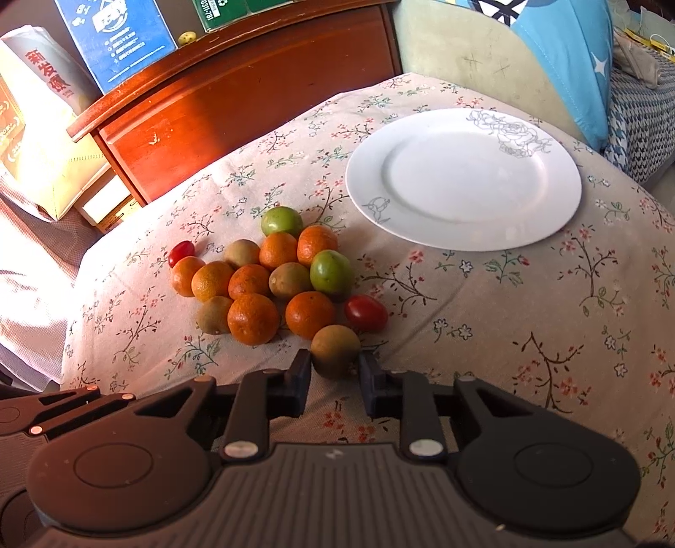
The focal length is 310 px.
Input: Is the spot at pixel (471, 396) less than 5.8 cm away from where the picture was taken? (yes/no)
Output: no
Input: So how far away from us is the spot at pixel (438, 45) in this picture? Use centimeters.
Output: about 31.7 cm
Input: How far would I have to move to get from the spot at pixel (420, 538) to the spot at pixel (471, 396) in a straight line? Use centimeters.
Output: about 4.8 cm
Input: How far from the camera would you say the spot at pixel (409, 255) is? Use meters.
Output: about 0.209 m
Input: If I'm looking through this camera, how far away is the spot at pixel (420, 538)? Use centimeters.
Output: about 3.4 cm
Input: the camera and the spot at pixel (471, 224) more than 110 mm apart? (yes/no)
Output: yes
